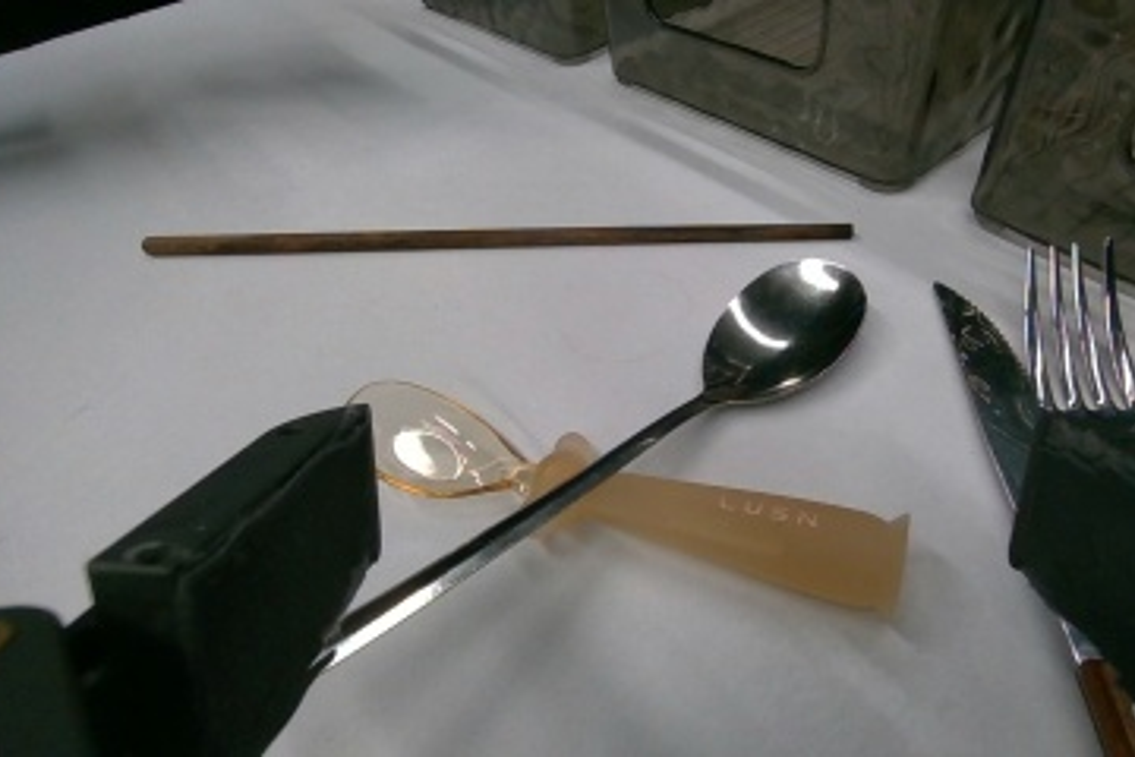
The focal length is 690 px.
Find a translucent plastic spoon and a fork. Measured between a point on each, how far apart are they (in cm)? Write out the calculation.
Translucent plastic spoon: at (818, 547), depth ≈ 13.1 cm
Fork: at (1089, 386), depth ≈ 16.0 cm
Offset across the image ≈ 7.8 cm
Depth offset = 16.0 - 13.1 = 2.9 cm
Distance = √(offset across the image² + depth offset²) = √(7.8² + 2.9²) = 8.3 cm
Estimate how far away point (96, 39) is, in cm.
43.2
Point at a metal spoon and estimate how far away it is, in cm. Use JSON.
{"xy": [789, 323], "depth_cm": 17.7}
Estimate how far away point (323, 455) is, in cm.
7.0
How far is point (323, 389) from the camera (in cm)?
19.4
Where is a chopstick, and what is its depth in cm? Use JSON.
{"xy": [395, 241], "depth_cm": 23.7}
